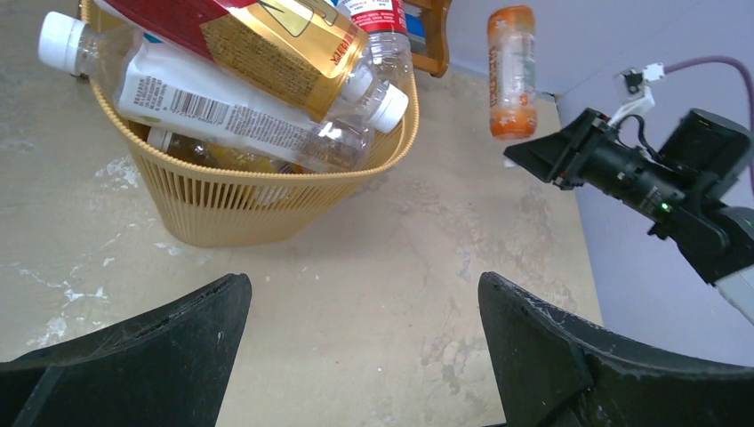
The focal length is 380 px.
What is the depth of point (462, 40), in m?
0.806
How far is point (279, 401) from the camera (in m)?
0.496
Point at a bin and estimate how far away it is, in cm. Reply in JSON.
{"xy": [226, 208], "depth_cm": 34.3}
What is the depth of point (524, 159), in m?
0.508
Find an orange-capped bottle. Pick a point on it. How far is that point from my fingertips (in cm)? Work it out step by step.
Where the fingertips would meet: pixel (363, 279), depth: about 14.8 cm
Orange-capped bottle: pixel (511, 21), depth: about 50.5 cm
Ahead = object depth - fingertip depth = 50.5 - 14.8 = 35.7 cm
Right of the fingertips: about 17.9 cm
Down from the fingertips: about -28.4 cm
Distance = sqrt(ahead^2 + right^2 + down^2) = sqrt(35.7^2 + 17.9^2 + (-28.4)^2) = 49.0 cm
